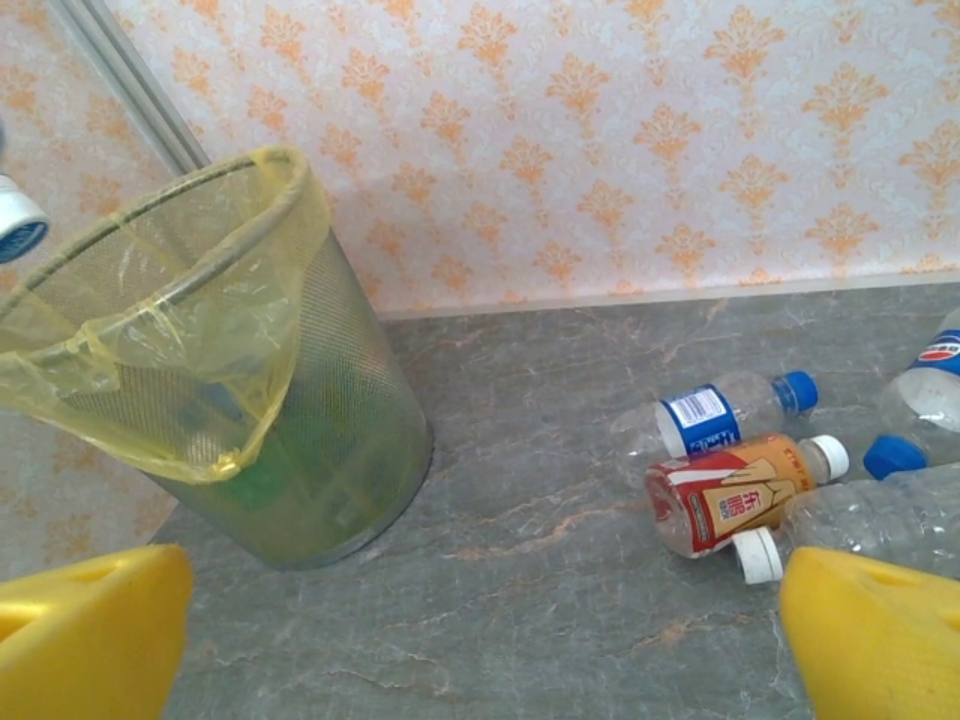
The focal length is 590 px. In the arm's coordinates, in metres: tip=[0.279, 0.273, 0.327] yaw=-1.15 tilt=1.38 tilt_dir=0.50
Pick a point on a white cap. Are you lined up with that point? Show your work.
White cap: pixel (758, 555)
Where the gripper would land if it went straight down: below the image
Offset right in the image ≈ 0.068 m
Offset up in the image ≈ 0.147 m
Image right, in the arm's axes = (cos(yaw), sin(yaw)) = (cos(-1.15), sin(-1.15)) = (0.408, -0.913)
Image up, in the arm's axes = (-sin(yaw), cos(yaw)) = (0.913, 0.408)
Move = offset right × image right + offset up × image up = 0.068 × (0.408, -0.913) + 0.147 × (0.913, 0.408) = (0.162, -0.002) m
New position = tip + move = (0.279, 0.273) + (0.162, -0.002) = (0.441, 0.271) m
Length of the move = √(0.162² + (-0.002)²) = 0.162 m
Lined up (within 0.02 m)? 0.162 ≥ 0.02, so no
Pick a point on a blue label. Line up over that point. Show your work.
Blue label: pixel (935, 356)
Where the gripper would land if it went straight down: below the image
Offset right in the image ≈ 0.222 m
Offset up in the image ≈ 0.257 m
Image right, in the arm's axes = (cos(yaw), sin(yaw)) = (cos(-1.15), sin(-1.15)) = (0.408, -0.913)
Image up, in the arm's axes = (-sin(yaw), cos(yaw)) = (0.913, 0.408)
Move = offset right × image right + offset up × image up = 0.222 × (0.408, -0.913) + 0.257 × (0.913, 0.408) = (0.325, -0.098) m
New position = tip + move = (0.279, 0.273) + (0.325, -0.098) = (0.604, 0.175) m
Length of the move = √(0.325² + (-0.098)²) = 0.339 m
Lined up already (within 0.02 m)? 0.339 ≥ 0.02, so no
